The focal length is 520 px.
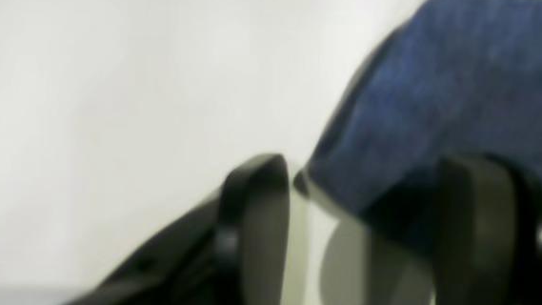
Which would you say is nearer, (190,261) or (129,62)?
(190,261)

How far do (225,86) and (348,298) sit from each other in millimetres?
60

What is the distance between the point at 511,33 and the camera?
12.6cm

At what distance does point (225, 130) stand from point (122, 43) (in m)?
0.030

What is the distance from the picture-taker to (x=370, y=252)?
129 millimetres

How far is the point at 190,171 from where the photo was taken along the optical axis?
0.130 metres

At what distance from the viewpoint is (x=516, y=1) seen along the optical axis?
0.416 feet

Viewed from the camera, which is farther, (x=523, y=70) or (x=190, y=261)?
(x=523, y=70)

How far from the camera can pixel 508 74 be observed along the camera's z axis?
0.411ft

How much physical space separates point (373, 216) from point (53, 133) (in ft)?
0.247

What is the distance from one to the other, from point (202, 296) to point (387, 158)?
0.198 ft

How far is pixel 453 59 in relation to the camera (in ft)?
0.419

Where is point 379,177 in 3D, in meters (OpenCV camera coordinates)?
(0.027, 0.006, 0.126)

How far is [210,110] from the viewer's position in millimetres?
132

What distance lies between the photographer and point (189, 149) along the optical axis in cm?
13.1

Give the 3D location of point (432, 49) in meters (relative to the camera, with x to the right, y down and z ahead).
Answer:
(0.041, -0.026, 0.128)

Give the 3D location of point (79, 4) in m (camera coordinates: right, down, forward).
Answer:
(-0.042, -0.033, 0.134)

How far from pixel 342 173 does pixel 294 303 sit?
3.4 centimetres

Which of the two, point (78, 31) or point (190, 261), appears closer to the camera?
point (190, 261)

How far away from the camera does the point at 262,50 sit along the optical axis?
0.443 ft

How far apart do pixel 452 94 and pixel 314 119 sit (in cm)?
3.5
